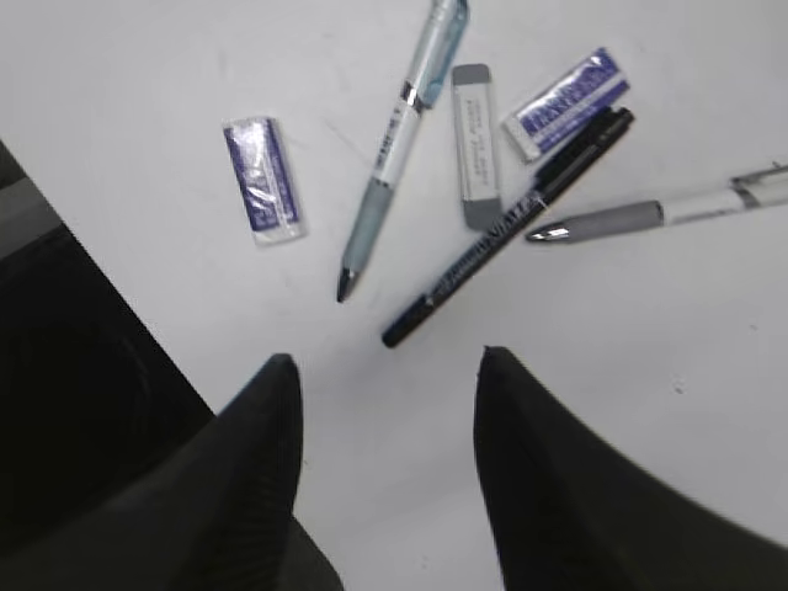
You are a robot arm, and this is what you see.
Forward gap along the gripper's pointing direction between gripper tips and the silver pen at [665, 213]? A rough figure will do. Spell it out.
Thirteen centimetres.
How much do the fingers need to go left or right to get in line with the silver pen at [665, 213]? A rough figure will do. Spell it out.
Right: eleven centimetres.
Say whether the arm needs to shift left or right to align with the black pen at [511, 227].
Right.
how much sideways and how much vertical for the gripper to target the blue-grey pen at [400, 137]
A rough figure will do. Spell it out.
Right: one centimetre, up: two centimetres.
